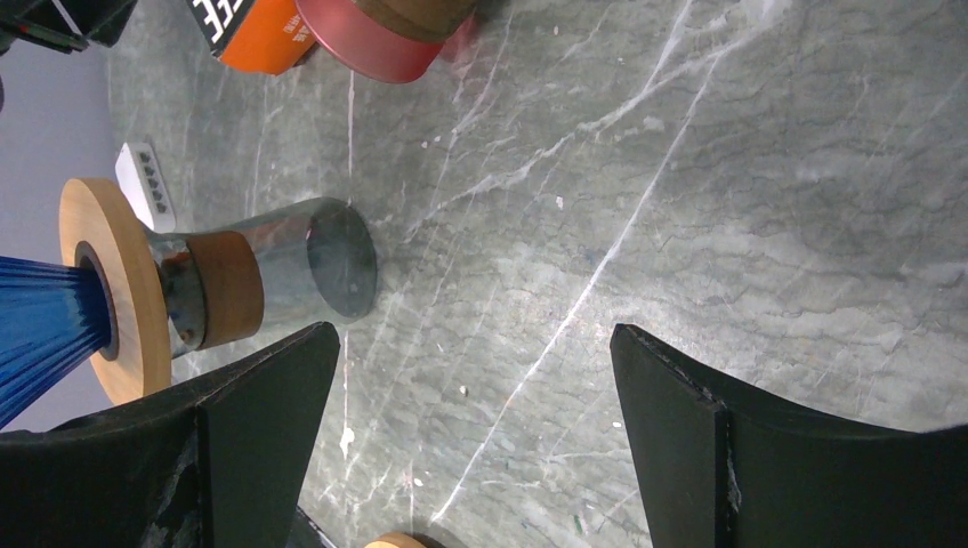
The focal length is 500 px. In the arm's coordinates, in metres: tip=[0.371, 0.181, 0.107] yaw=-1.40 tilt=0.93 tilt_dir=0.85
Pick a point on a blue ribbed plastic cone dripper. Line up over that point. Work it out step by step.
Blue ribbed plastic cone dripper: at (55, 316)
Going straight down, the gripper lands at: (618, 281)
Error right in the picture ≈ -0.196 m
Error up in the picture ≈ -0.016 m
Picture right, in the arm's axes = (cos(yaw), sin(yaw)) = (cos(-1.40), sin(-1.40)) = (0.170, -0.985)
Picture up, in the arm's axes = (-sin(yaw), cos(yaw)) = (0.985, 0.170)
Move = error right * picture right + error up * picture up = -0.196 * (0.170, -0.985) + (-0.016) * (0.985, 0.170) = (-0.049, 0.190) m
Target = tip + move = (0.371, 0.181) + (-0.049, 0.190) = (0.322, 0.371) m
Length of the move = sqrt((-0.049)^2 + 0.190^2) = 0.196 m
Lined up already (within 0.02 m)? 0.196 >= 0.02, so no
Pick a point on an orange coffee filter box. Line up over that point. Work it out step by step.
Orange coffee filter box: at (253, 29)
Going straight down, the gripper lands at: (618, 281)
Error right in the picture ≈ -0.210 m
Error up in the picture ≈ 0.131 m
Picture right, in the arm's axes = (cos(yaw), sin(yaw)) = (cos(-1.40), sin(-1.40)) = (0.170, -0.985)
Picture up, in the arm's axes = (-sin(yaw), cos(yaw)) = (0.985, 0.170)
Move = error right * picture right + error up * picture up = -0.210 * (0.170, -0.985) + 0.131 * (0.985, 0.170) = (0.093, 0.229) m
Target = tip + move = (0.371, 0.181) + (0.093, 0.229) = (0.464, 0.410) m
Length of the move = sqrt(0.093^2 + 0.229^2) = 0.247 m
Lined up already (within 0.02 m)? 0.247 >= 0.02, so no
